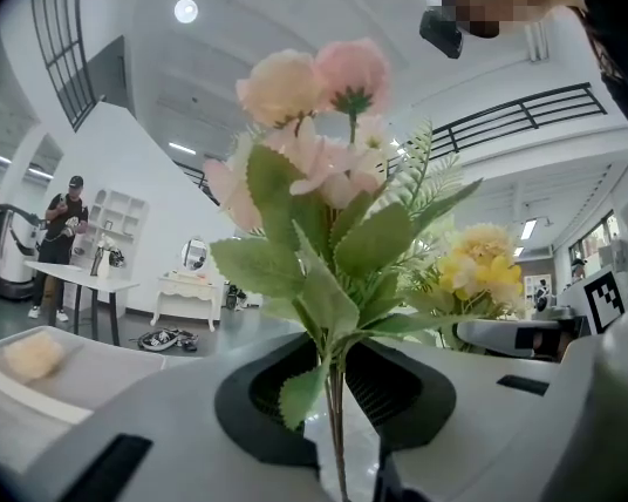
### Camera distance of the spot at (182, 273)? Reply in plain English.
Close to 2.46 m.

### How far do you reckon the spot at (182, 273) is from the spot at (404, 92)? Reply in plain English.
Roughly 5.41 m.

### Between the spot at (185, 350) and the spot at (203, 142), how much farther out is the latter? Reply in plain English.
Around 3.81 m deeper.

